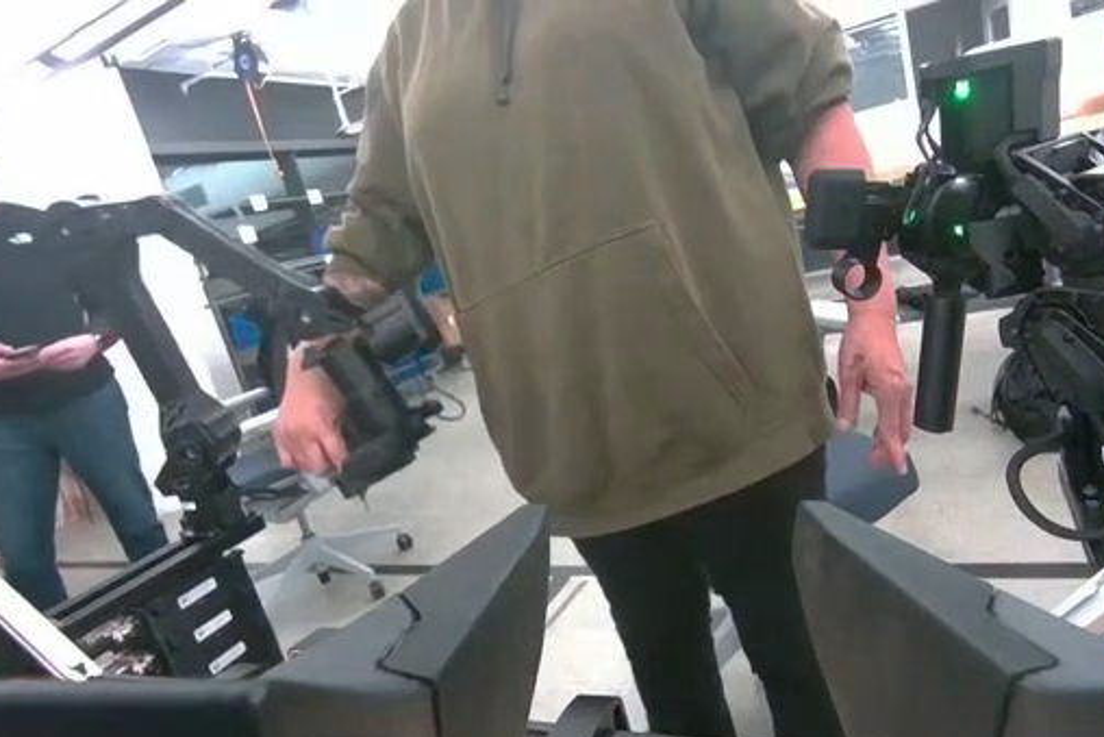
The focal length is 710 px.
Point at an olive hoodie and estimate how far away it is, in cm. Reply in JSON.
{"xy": [590, 122], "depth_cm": 54.8}
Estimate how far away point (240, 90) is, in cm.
427.6
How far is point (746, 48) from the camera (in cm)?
55.9
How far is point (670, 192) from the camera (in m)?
0.56
